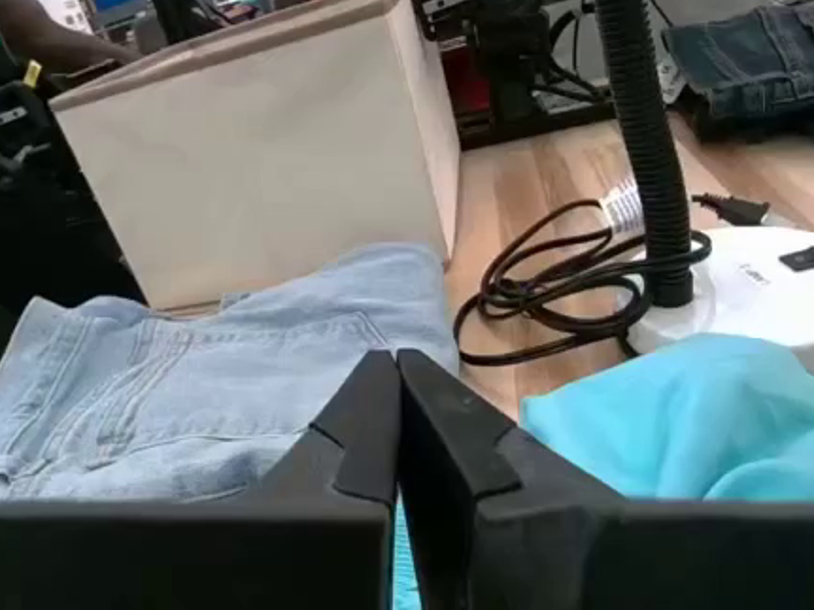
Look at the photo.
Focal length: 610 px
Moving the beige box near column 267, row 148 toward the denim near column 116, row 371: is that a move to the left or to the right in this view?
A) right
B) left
B

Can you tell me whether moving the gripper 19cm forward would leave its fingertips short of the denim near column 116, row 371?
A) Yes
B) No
A

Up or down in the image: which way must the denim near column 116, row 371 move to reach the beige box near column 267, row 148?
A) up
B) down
A

